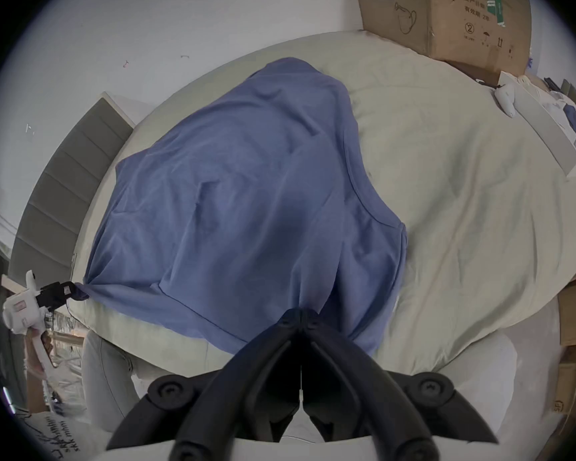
The point at [399, 319]: less than 0.06 m from camera?
Nope
I want to know how far the point at [197, 82] is from the camera. [metres] Tell me briefly.
0.659 m, roughly.
Along the optical axis, what's the offset from the point at [390, 201] to the point at [403, 116] in metres? Tell me briefly.
Close to 0.038 m.
The point at [309, 156] is how far from the fabric near [248, 202] in metres? Tell me briefly.
About 0.087 m, straight-line.
How far away from the viewer does the fabric near [248, 202] sit in metres? Tell me briefly.
0.217 m.
What's the range from the camera to the point at [323, 296] in metres? Answer in a sentence.
The camera is 0.139 m from the point at [323, 296].
Length of the straight line joining the point at [403, 116] and the point at [399, 319] in metres? Tell me briefly.
Straight line: 0.243 m.
Camera-to-point at [328, 192] range in metres? Answer in a sentence.
It's roughly 0.181 m from the lens.
